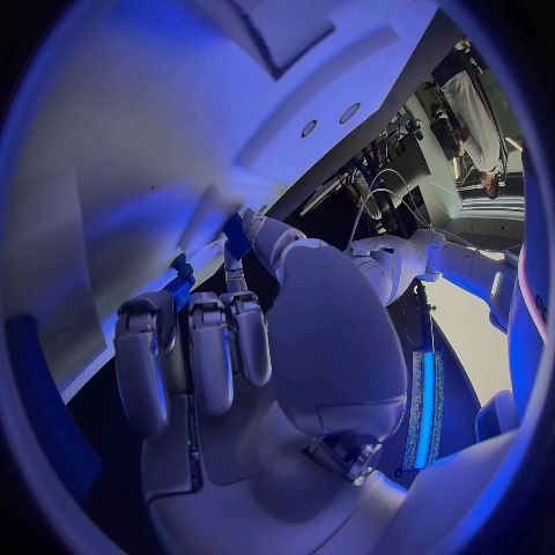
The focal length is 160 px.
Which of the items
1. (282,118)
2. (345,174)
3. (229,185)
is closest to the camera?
(282,118)

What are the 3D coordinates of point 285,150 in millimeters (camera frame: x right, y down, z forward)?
(8, -66, 89)

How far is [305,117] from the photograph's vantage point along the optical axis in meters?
0.068

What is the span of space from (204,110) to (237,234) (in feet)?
0.269

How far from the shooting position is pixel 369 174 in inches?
21.76

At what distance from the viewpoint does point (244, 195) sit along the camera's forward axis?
0.110m

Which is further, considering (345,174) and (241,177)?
(345,174)

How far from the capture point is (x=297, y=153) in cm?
10.4

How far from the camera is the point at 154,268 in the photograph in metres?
0.092

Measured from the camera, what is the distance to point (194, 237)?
3.89 inches

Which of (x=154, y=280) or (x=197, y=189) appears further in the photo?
(x=154, y=280)

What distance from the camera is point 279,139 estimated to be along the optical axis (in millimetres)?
73

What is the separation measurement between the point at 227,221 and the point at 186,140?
7.8 centimetres

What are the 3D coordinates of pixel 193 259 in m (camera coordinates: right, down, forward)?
(-0.080, -0.014, 0.145)

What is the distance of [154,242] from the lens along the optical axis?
72 mm

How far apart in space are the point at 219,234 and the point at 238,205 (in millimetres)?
28

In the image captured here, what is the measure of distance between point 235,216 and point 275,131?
6.4 cm

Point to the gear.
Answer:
(237, 237)
